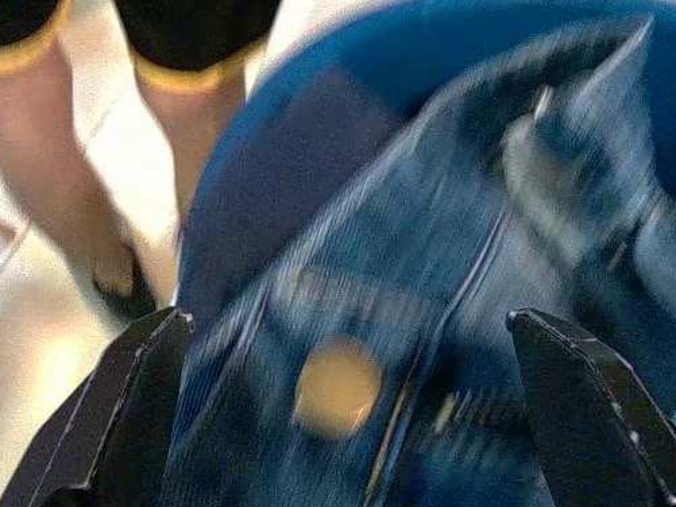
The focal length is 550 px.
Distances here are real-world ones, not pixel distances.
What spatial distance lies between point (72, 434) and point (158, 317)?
0.109ft

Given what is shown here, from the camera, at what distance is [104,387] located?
0.256 feet

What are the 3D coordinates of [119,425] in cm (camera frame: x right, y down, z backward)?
(-3.0, 2.3, -7.3)

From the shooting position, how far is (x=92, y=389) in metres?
0.08

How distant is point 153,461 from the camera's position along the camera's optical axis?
0.279ft

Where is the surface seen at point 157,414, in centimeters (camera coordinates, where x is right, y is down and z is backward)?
(-3.0, 2.6, -8.9)

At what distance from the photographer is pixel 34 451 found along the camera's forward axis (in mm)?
69

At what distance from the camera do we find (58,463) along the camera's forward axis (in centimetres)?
6.7

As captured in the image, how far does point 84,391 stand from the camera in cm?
7.7

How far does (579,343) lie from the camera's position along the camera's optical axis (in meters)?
0.09

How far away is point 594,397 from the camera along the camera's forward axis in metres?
0.08

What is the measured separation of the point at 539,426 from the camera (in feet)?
0.34

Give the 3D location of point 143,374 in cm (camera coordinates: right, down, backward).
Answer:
(-3.0, 1.9, -8.4)
